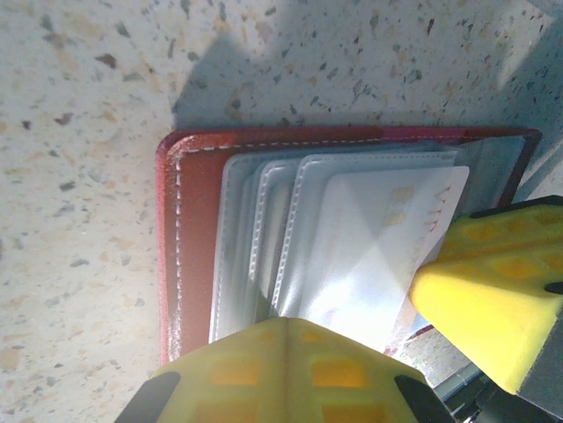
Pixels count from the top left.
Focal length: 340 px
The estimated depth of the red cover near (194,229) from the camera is seven centimetres.
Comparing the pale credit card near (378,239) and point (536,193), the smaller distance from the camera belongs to the pale credit card near (378,239).
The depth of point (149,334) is eight centimetres.
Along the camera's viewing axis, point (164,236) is seven centimetres out.
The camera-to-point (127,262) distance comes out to seven centimetres.
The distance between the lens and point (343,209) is eight centimetres.
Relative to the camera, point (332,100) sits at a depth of eight centimetres.
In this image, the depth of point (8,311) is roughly six centimetres.
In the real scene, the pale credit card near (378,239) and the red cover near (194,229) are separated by five centimetres, point to point.
